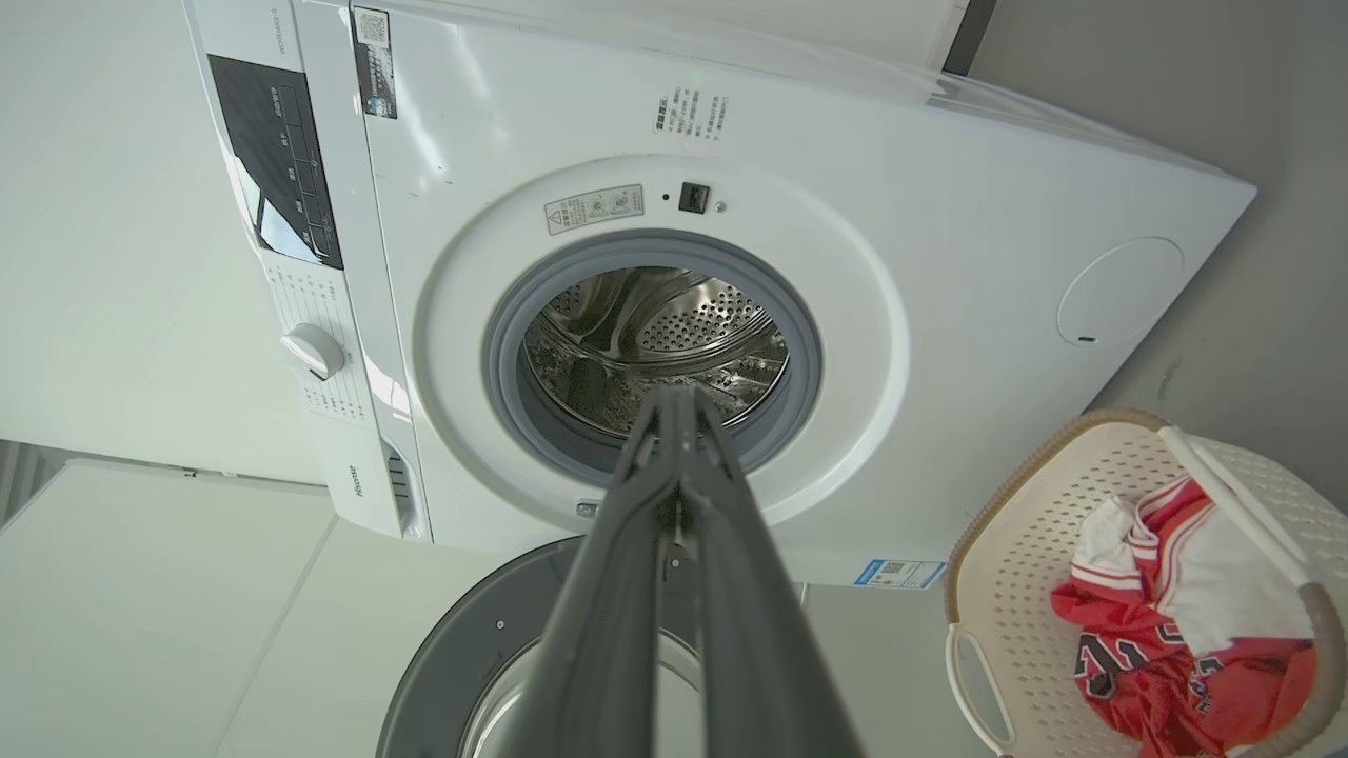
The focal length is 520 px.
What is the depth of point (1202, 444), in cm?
32.8
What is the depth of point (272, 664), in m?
1.034
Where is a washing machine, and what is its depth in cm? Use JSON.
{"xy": [587, 208], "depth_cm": 42.4}
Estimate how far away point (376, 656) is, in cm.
108.1
